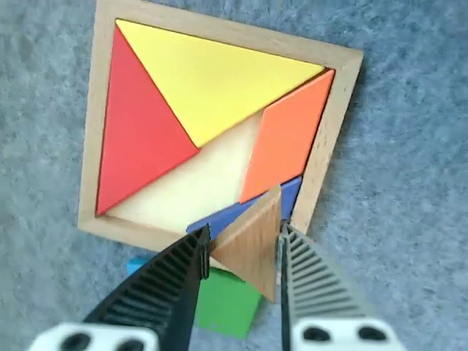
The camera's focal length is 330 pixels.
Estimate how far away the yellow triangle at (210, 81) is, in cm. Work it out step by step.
Real span ≈ 4.8 cm
Edge pixels: (196, 146), (220, 42)
Span in the image = √((220 − 196)² + (146 − 42)²) = 107 px
Distance = focal length × real span ÷ span in the image = 330 × 4.8 ÷ 107 = 14.8 cm
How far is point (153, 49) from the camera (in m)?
0.151
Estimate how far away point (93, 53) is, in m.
0.156
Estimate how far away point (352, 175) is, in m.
0.164
